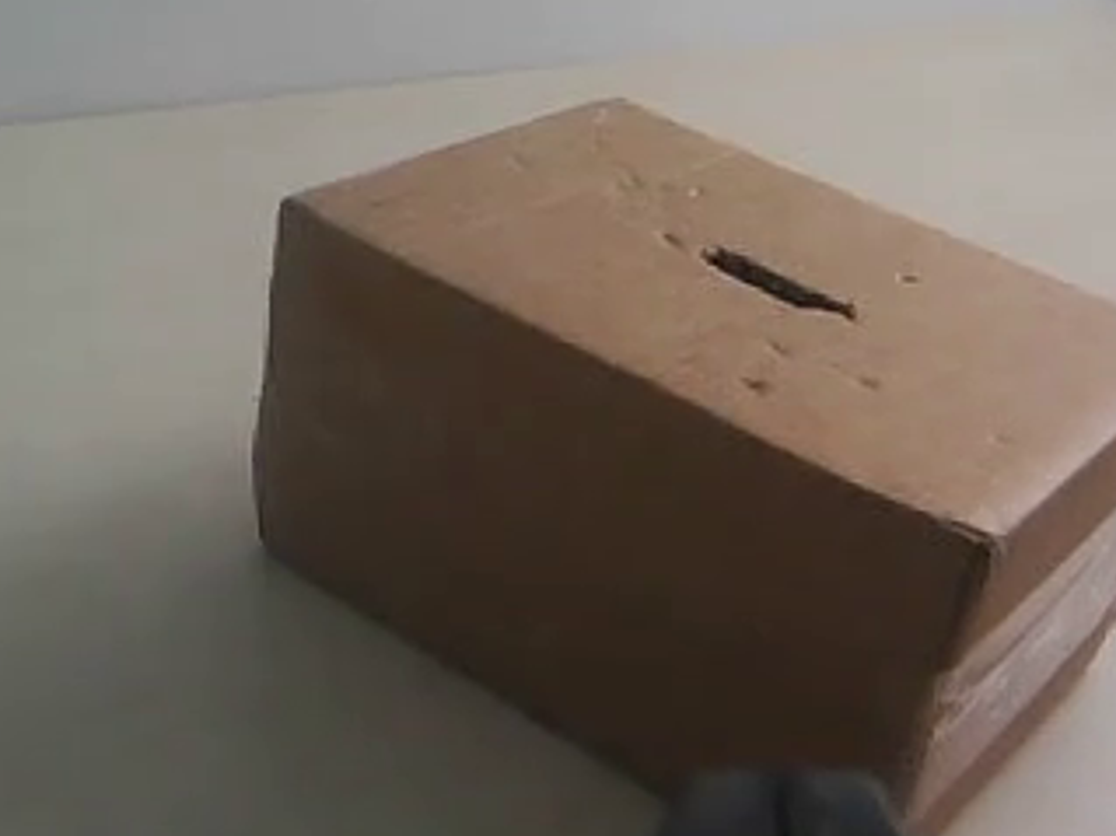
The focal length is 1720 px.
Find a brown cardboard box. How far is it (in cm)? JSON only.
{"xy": [739, 466], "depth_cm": 36.1}
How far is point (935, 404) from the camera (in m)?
0.383
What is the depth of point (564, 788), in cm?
40.9
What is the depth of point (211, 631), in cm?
43.6
